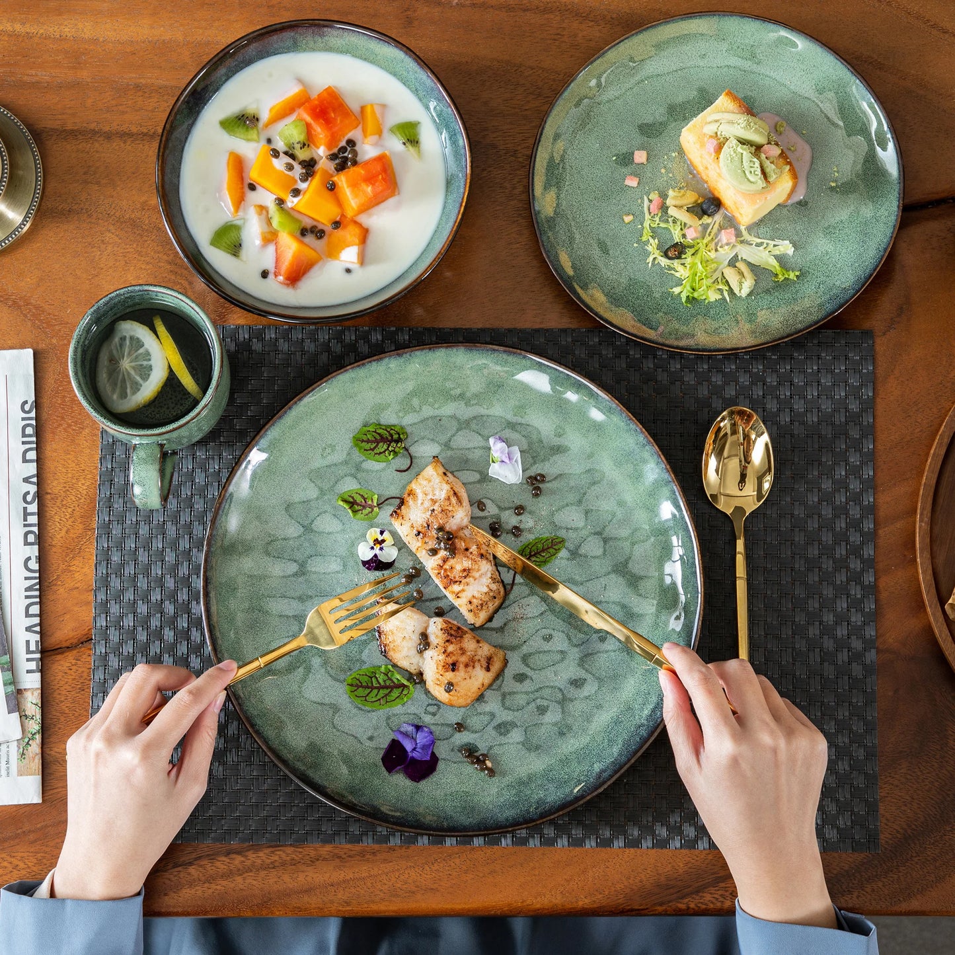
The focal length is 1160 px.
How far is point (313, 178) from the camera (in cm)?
66.4
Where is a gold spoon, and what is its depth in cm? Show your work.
Location: (739, 488)
Opposite edges: (735, 408), (743, 658)
Span in the image = √((743 - 735)² + (658 - 408)²) = 250 px
Real span ≈ 14.5 cm
Depth = focal length · real span / span in the image = 1160 · 14.5 / 250 = 67.3 cm
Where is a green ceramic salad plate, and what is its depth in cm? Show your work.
Location: (542, 643)
Opposite edges: (210, 525), (695, 643)
Span in the image = √((695 - 210)² + (643 - 525)²) = 499 px
Real span ≈ 28.5 cm
Depth = focal length · real span / span in the image = 1160 · 28.5 / 499 = 66.3 cm
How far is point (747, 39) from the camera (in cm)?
67.2
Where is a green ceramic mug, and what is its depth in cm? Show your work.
Location: (148, 437)
Opposite edges: (131, 285), (165, 501)
Span in the image = √((165 - 131)² + (501 - 285)²) = 219 px
Real span ≈ 11.7 cm
Depth = focal length · real span / span in the image = 1160 · 11.7 / 219 = 62.0 cm
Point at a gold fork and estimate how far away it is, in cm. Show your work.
Location: (335, 622)
Opposite edges: (143, 721), (414, 581)
Span in the image = √((414 - 143)² + (721 - 581)²) = 305 px
Real span ≈ 17.1 cm
Depth = focal length · real span / span in the image = 1160 · 17.1 / 305 = 65.0 cm
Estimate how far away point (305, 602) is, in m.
0.66
